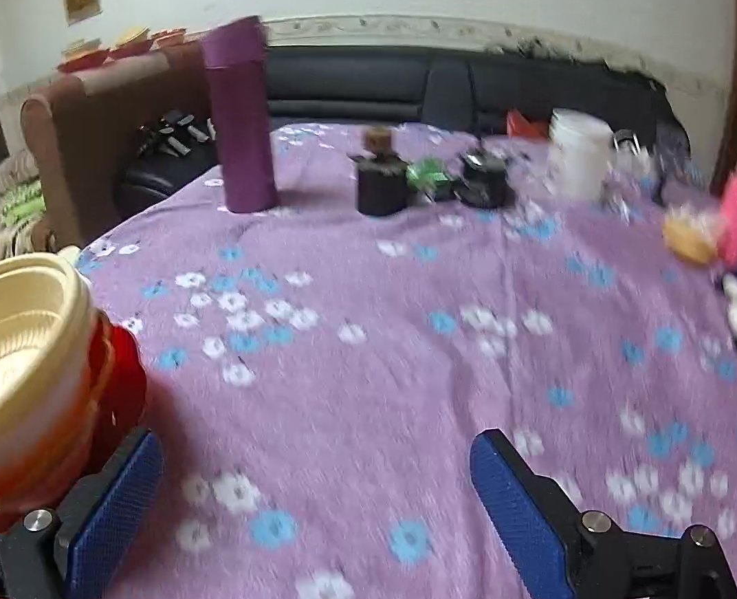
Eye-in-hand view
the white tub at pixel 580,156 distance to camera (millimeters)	470
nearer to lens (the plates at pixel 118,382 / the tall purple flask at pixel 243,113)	plates
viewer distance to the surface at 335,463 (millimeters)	223
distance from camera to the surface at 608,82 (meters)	1.227
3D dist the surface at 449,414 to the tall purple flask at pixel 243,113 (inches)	14.1
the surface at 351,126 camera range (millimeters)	733
